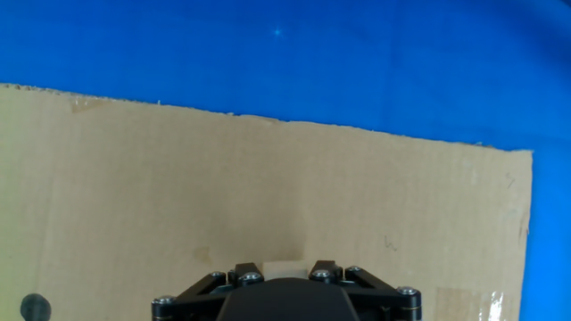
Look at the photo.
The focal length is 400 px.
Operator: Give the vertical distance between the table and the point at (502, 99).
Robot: 0 mm
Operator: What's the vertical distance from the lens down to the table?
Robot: 303 mm
